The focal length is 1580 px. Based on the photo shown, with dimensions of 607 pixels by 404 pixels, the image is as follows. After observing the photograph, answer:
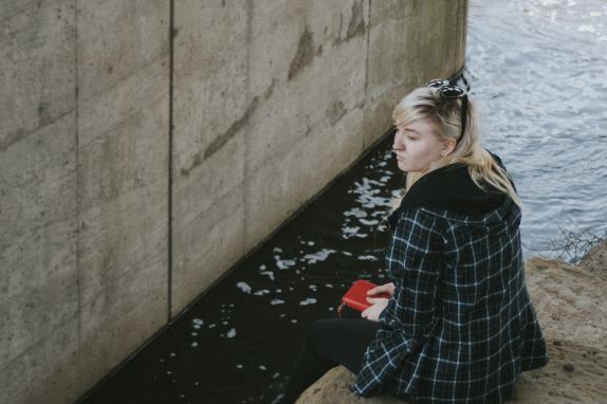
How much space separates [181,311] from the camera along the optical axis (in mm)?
9835

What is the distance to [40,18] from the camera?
25.0 ft

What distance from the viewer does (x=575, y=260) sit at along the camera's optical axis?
1120 cm

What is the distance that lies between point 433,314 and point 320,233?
215 inches

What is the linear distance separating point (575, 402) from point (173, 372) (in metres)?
3.77

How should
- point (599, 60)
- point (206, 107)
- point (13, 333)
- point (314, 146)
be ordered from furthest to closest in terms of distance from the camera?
point (599, 60), point (314, 146), point (206, 107), point (13, 333)

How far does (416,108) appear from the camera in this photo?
5.59 m

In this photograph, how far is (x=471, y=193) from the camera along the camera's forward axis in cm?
561

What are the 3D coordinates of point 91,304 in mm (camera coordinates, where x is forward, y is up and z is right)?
(8691, -561, -1163)

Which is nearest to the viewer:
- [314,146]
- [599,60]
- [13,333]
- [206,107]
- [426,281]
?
[426,281]

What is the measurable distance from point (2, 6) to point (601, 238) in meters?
5.86

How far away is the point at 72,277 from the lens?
8.43 metres

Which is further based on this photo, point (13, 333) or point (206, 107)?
point (206, 107)

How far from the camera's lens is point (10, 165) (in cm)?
763

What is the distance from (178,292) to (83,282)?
4.09 ft

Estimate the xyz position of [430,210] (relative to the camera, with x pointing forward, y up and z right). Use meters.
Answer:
(5.64, -0.03, 0.46)

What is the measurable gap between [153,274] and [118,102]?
1267 mm

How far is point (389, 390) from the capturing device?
5.93 m

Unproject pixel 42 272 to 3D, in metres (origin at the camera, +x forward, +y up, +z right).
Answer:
(8.13, -0.36, -1.33)

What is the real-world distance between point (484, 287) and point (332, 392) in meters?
0.78

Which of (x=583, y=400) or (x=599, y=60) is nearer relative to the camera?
(x=583, y=400)

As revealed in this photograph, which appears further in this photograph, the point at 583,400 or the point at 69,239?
the point at 69,239

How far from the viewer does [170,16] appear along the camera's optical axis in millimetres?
8900
